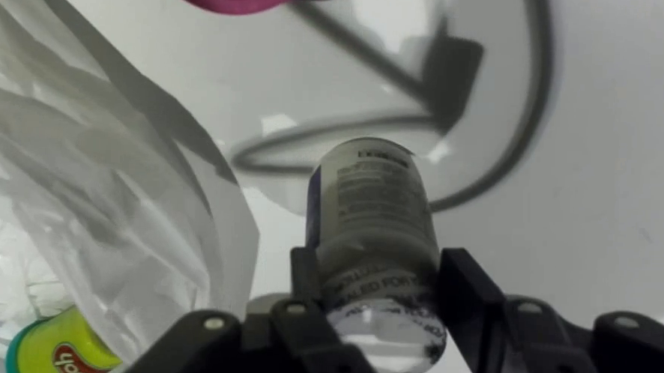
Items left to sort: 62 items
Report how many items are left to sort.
62 items
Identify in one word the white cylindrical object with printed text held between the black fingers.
Bottle
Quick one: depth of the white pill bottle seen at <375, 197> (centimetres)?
18.2
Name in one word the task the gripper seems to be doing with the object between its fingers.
Grasping
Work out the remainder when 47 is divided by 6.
The remainder is 5.
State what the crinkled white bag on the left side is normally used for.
It is normally used for holding or carrying things.
